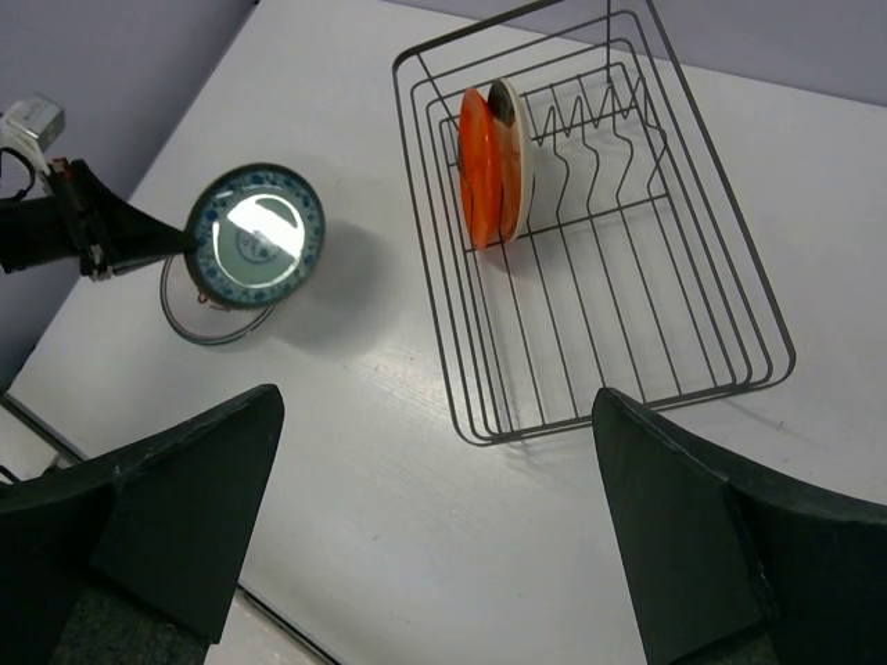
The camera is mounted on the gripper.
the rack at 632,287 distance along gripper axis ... 29 cm
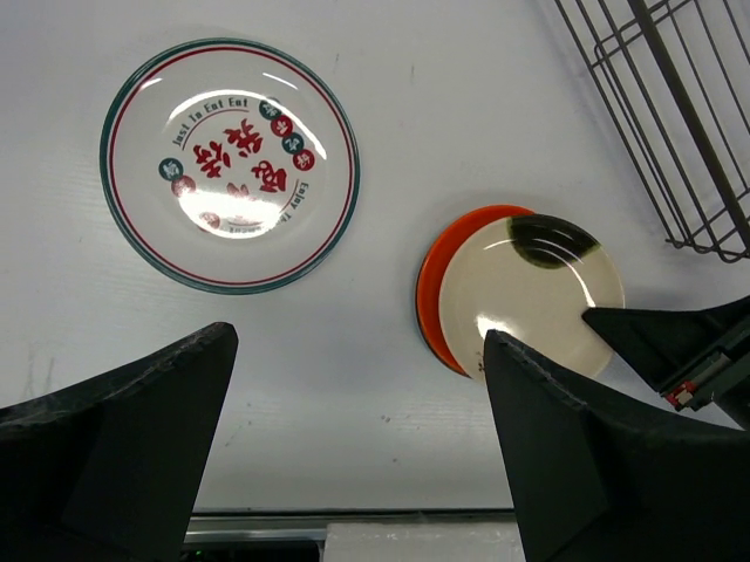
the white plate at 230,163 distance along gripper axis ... 20 cm
